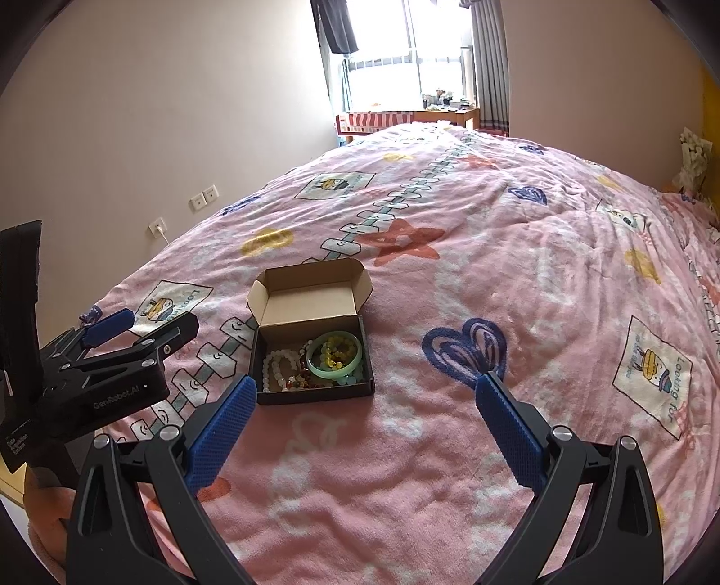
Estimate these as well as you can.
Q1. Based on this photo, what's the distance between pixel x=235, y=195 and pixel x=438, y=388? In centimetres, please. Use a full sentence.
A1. The actual distance between pixel x=235, y=195 and pixel x=438, y=388 is close to 171.8 centimetres.

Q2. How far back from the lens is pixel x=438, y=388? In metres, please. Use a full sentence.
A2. In camera coordinates, pixel x=438, y=388 has a depth of 0.315 metres.

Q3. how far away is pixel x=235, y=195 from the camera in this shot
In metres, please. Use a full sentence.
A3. From where the picture was taken, pixel x=235, y=195 is about 1.559 metres away.

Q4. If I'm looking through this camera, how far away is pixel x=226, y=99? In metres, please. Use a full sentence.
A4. Pixel x=226, y=99 appears at a camera distance of 1.228 metres.

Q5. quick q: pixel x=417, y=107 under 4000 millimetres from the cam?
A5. Yes

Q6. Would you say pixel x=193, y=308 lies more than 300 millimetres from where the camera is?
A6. Yes

